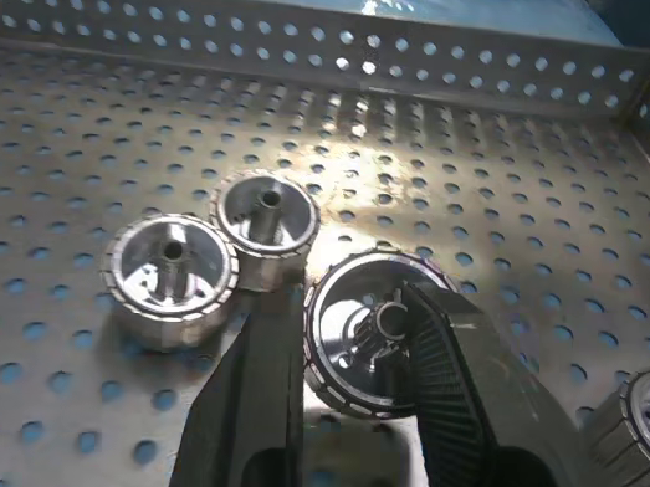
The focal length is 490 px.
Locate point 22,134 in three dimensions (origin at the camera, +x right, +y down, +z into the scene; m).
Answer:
(-0.128, -0.046, 0.198)

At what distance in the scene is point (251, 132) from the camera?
0.219m

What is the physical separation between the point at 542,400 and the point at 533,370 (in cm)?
8.5

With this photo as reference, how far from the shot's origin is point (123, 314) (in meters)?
0.125

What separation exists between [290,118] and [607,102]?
172 millimetres

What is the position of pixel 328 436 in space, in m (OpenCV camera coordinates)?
(0.001, 0.048, 0.119)

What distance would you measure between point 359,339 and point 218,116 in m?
0.157

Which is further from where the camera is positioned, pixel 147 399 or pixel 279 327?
pixel 147 399

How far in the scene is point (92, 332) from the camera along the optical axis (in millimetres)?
133

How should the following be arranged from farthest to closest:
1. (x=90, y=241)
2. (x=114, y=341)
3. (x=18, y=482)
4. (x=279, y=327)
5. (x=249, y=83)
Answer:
(x=249, y=83), (x=90, y=241), (x=114, y=341), (x=18, y=482), (x=279, y=327)

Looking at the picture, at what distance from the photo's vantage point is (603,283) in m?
0.172

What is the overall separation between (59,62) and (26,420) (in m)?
0.204

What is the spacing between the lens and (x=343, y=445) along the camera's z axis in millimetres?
117

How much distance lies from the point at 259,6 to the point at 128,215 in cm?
13.9

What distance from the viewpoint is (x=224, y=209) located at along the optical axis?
0.476ft

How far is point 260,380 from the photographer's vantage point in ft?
0.224

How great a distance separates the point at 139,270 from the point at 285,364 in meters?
0.076

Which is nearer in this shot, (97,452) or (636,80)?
(97,452)

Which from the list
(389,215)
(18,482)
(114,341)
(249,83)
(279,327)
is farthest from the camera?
(249,83)

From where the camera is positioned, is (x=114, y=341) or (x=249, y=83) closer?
(x=114, y=341)

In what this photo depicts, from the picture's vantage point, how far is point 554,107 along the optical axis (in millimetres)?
264

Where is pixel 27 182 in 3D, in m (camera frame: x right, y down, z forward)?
(-0.112, -0.023, 0.176)

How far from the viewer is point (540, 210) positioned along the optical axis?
198 millimetres
